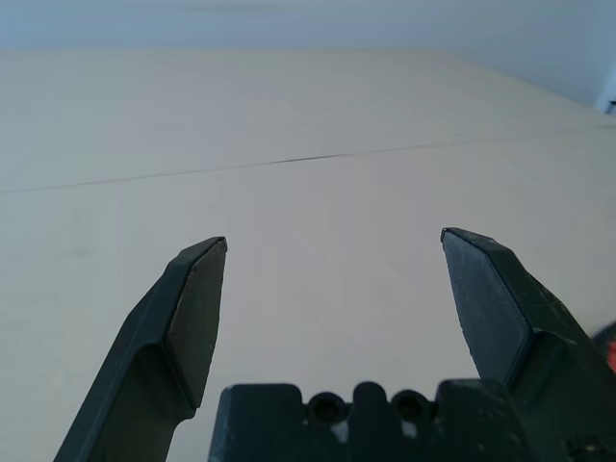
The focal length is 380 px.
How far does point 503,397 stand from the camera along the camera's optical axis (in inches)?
2.38

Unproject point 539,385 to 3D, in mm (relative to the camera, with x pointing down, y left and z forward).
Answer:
(32, -48, 78)

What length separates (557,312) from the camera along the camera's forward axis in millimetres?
79

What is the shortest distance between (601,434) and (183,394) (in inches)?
3.23

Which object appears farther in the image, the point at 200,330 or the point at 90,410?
the point at 200,330

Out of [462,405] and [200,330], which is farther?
[200,330]

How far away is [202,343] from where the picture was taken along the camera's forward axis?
0.323 ft

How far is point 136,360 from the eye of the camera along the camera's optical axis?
2.92 inches

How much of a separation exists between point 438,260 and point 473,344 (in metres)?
0.210

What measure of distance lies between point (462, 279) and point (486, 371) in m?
0.025

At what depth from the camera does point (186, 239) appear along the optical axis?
307 millimetres

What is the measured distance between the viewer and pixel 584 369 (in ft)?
0.221

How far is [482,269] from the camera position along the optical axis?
97 mm

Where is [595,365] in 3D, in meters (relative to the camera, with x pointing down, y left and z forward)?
(0.024, -0.051, 0.067)

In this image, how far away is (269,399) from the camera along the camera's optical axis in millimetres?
61

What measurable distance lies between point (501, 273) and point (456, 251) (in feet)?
0.079

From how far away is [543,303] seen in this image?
0.081 m

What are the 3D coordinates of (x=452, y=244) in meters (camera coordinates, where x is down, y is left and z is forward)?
(0.004, -0.044, 0.116)

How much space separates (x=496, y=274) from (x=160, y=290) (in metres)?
0.080

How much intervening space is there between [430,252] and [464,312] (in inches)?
8.28
